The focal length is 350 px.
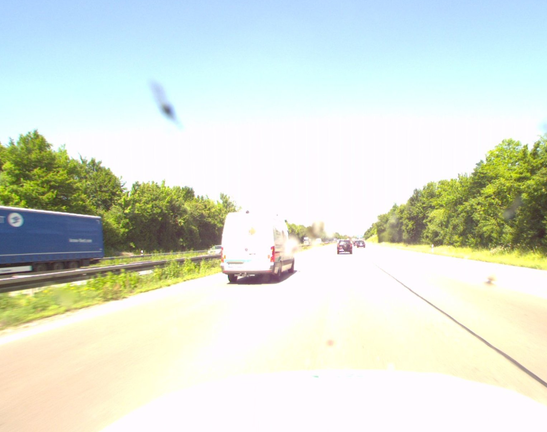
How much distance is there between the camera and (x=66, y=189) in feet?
135

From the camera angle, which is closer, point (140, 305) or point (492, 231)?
point (140, 305)

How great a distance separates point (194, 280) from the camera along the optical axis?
14721 mm

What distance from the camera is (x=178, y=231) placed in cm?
6831

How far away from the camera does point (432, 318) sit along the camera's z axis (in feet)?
20.1

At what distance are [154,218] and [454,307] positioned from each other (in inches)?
2127

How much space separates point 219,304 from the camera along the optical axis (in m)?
8.74

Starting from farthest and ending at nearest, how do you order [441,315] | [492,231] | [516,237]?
[492,231] → [516,237] → [441,315]

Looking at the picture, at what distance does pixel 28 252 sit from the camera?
77.3ft

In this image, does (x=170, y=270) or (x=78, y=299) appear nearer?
(x=78, y=299)

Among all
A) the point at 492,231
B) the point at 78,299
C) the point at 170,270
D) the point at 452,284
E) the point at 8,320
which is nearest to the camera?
the point at 8,320

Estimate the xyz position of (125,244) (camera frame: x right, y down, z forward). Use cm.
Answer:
(-1987, 410, 5258)

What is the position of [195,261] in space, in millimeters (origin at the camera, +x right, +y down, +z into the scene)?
(-3757, 2301, 18551)

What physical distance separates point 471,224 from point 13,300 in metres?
36.7

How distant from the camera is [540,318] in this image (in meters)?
5.68

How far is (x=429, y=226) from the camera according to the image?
46166mm

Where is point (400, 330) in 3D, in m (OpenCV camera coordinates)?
(2.14, 1.90, 5.50)

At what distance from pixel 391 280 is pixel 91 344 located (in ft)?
32.5

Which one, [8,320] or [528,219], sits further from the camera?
[528,219]

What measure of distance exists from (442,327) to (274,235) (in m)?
7.93

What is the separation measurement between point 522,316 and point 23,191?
41.4m

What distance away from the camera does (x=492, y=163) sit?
100 ft

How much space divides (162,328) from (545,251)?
2409cm
